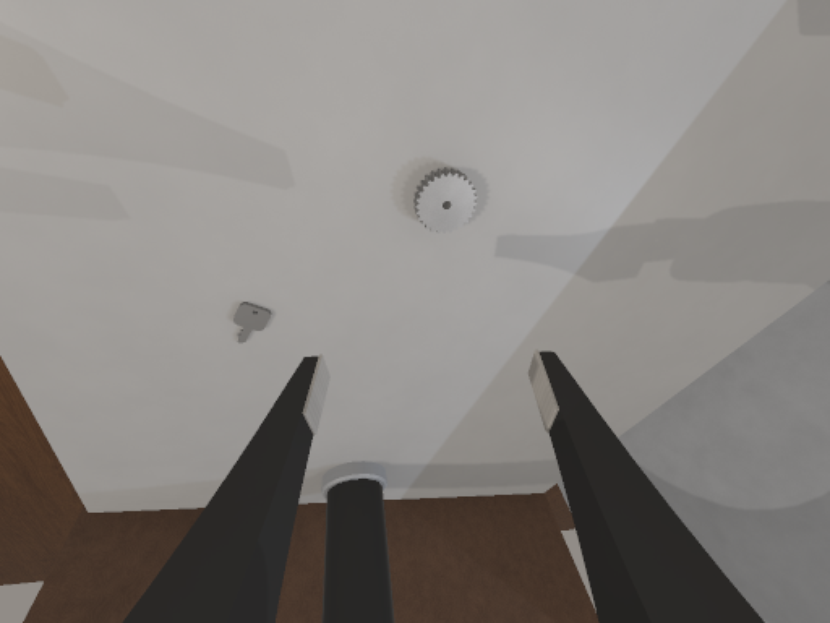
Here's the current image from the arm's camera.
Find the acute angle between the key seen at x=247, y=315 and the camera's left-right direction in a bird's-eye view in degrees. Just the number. 54
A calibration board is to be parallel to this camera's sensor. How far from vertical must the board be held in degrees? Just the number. 48
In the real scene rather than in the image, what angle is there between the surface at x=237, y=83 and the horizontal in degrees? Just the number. 0
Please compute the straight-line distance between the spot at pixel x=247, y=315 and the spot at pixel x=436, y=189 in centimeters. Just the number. 17.0
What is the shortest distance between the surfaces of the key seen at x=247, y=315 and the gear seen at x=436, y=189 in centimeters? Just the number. 13.5
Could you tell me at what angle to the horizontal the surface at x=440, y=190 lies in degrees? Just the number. 0
